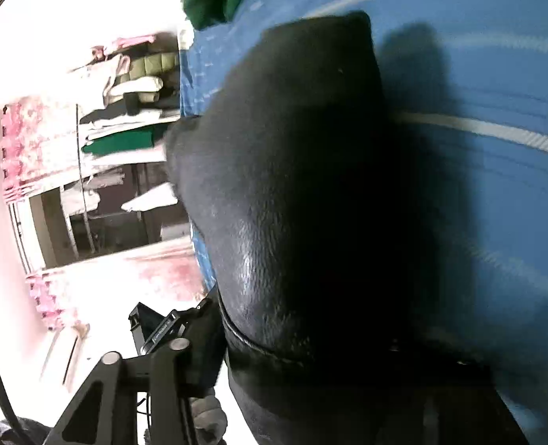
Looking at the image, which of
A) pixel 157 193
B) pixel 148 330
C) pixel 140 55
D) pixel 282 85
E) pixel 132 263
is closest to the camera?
pixel 282 85

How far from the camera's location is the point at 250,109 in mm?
68

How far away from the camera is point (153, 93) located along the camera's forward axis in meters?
1.543

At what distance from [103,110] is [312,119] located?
2.146m

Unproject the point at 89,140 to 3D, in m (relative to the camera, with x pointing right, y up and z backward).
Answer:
(-1.566, 0.716, -1.538)

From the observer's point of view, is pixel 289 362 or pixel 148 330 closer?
pixel 289 362

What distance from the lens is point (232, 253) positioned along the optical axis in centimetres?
7.4

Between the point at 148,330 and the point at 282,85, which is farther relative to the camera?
the point at 148,330

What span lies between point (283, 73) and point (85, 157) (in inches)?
91.40

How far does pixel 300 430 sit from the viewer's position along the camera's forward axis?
0.194 feet

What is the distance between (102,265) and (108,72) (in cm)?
219.5

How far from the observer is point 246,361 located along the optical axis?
0.074 meters

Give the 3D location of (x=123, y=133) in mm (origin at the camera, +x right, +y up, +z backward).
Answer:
(-1219, 733, -1615)

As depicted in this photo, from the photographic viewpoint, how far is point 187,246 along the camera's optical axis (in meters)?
2.751

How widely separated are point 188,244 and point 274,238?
2.893 m

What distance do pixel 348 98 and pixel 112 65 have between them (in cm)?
217.3

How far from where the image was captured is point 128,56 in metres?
1.326

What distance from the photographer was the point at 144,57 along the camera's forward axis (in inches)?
54.66

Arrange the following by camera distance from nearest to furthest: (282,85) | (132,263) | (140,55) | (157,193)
(282,85) < (140,55) < (157,193) < (132,263)

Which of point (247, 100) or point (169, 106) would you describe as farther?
point (169, 106)

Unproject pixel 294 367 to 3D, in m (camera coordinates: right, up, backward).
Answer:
(0.006, -0.046, -0.068)

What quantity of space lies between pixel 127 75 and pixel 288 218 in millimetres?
2108

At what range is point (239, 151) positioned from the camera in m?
0.070
